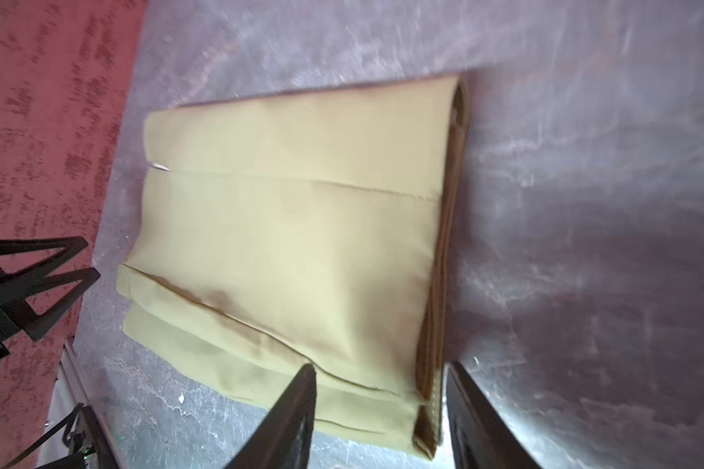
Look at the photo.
claw tip to the cloth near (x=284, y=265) distance (inches): 3.5
